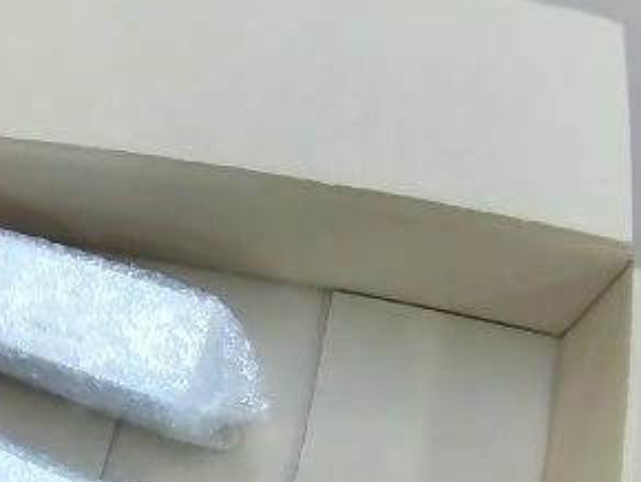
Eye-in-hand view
I wonder if point (536,374) is further away from the camera than the box at (438,162). (Y/N)
Answer: Y.
The box at (438,162) to point (122,120), how far? Use centimeters.
Answer: 14
Please tell me the depth of point (122,120) as seen from the camera. Use centimeters.
Answer: 34
Could you estimate how far point (542,407) is from the camera? Use centimeters.
Answer: 40
How far does point (36,259) lie from the point of view of this shot? Use centimeters.
Answer: 34
